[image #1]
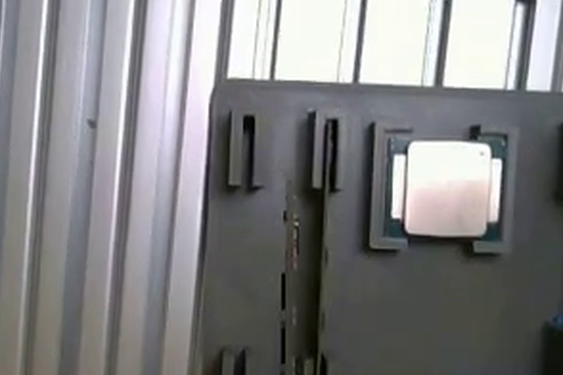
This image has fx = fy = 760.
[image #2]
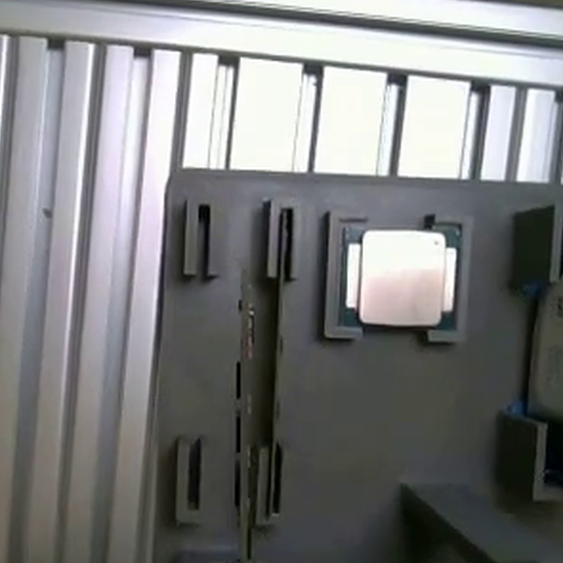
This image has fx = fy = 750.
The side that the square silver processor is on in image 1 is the right.
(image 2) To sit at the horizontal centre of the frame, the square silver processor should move left.
